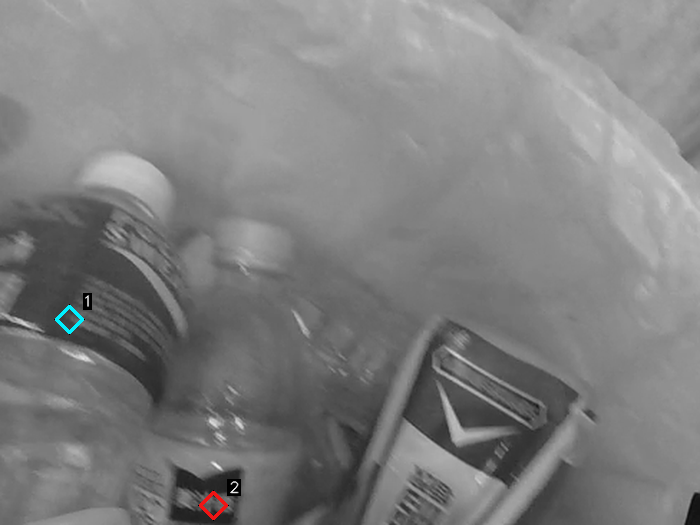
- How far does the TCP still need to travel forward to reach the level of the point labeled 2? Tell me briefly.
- Roughly 6.9 centimeters.
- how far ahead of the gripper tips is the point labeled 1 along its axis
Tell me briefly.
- Estimated 4.8 centimeters.
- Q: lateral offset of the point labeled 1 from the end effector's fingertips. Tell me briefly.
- 8.0 centimeters left or so.
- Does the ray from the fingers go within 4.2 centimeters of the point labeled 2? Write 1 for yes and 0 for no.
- 0
